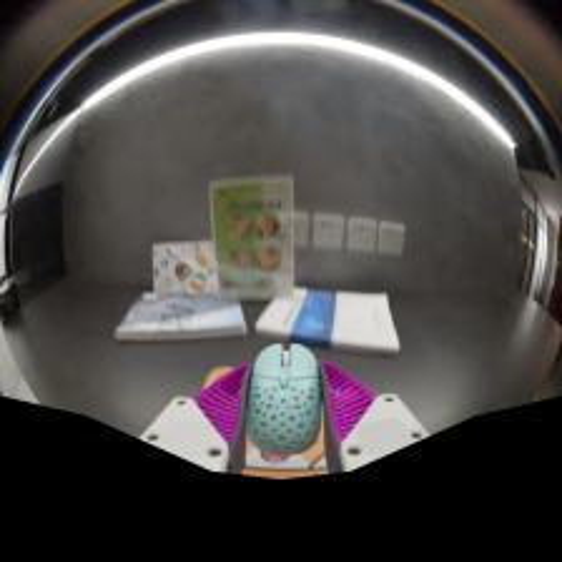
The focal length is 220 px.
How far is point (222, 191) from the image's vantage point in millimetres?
510

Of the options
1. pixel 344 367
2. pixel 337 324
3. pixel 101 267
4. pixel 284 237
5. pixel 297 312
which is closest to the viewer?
pixel 344 367

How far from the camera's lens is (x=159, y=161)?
54.2 cm

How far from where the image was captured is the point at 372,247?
2.021 feet

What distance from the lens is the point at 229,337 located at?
0.433 m

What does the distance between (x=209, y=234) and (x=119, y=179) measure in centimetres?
43.4

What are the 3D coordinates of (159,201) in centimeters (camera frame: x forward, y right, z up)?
(58.6, -38.7, 24.8)

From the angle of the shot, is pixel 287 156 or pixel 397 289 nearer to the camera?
pixel 287 156

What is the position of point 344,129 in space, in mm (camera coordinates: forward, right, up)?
(508, 185, 441)

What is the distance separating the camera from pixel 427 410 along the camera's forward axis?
0.233m

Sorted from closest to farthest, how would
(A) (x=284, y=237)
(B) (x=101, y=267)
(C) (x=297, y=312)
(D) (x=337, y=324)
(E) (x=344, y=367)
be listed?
(E) (x=344, y=367), (D) (x=337, y=324), (C) (x=297, y=312), (A) (x=284, y=237), (B) (x=101, y=267)

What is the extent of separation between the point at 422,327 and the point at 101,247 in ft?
3.647

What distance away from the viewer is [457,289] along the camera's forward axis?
0.659 m

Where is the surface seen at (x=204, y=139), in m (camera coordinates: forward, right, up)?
(0.524, -0.229, 0.420)

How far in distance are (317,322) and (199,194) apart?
1.586 ft

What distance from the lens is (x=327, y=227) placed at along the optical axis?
0.601 m

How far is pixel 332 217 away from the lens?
59.1 cm

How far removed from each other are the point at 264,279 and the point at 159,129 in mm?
618

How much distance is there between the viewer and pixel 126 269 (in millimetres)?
660

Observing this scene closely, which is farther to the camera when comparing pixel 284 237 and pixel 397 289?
pixel 397 289

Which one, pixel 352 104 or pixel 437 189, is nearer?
pixel 352 104

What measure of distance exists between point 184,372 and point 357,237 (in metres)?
0.558

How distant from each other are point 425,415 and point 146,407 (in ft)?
1.362
